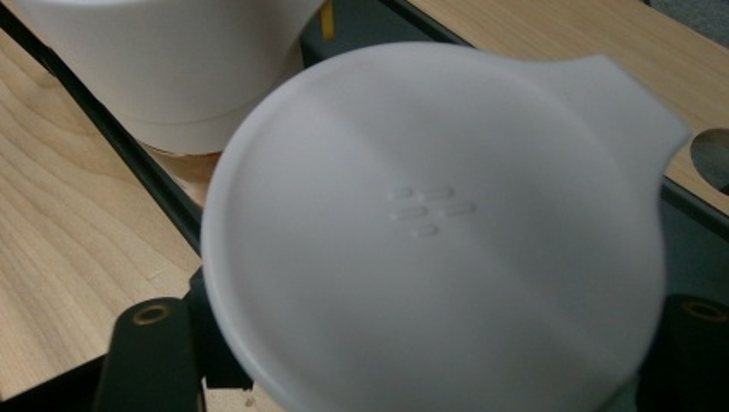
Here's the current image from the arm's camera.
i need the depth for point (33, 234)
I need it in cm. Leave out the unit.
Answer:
19.9
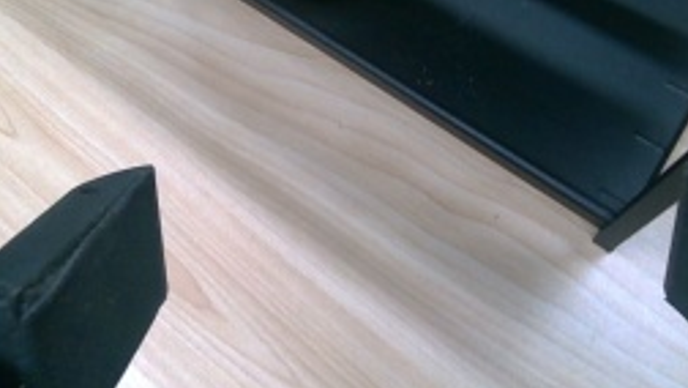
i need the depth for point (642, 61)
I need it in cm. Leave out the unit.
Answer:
31.2
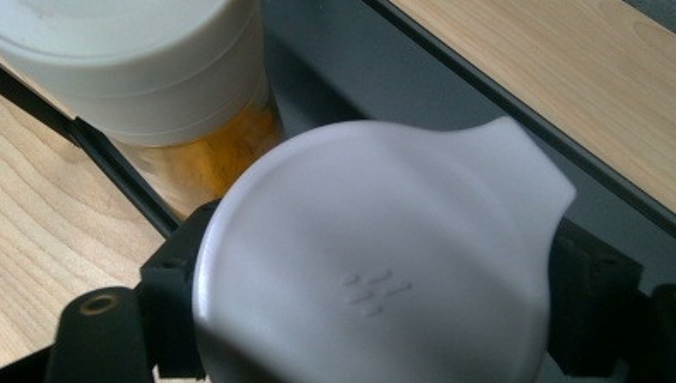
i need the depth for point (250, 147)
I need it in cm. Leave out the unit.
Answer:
12.4
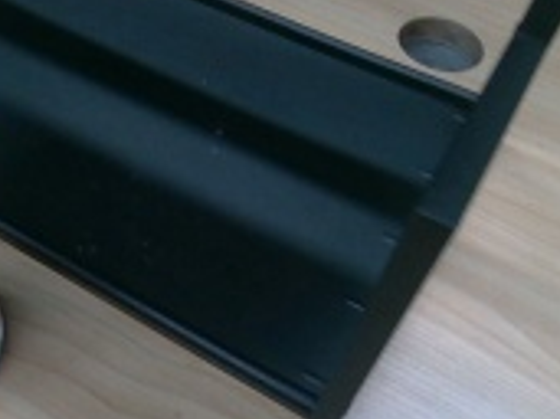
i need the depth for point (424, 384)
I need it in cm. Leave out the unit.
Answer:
29.3
